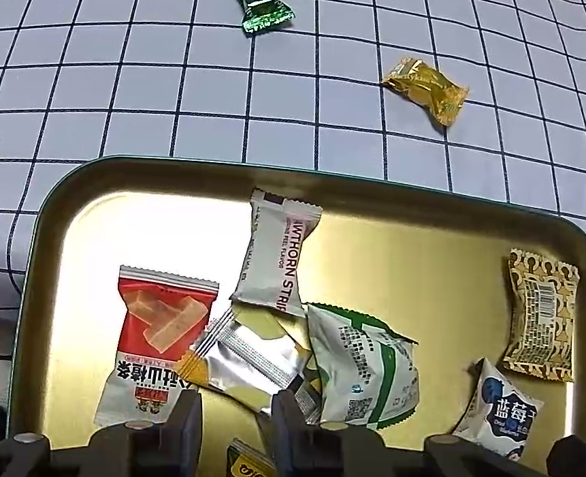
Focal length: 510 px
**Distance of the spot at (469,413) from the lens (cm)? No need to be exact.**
24 centimetres.

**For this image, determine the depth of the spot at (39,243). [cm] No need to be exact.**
21 centimetres.

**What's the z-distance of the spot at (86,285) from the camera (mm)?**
232 millimetres.

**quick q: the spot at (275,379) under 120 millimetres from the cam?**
No.

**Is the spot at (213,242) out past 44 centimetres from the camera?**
No.

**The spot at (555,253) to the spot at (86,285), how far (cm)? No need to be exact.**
26 centimetres.

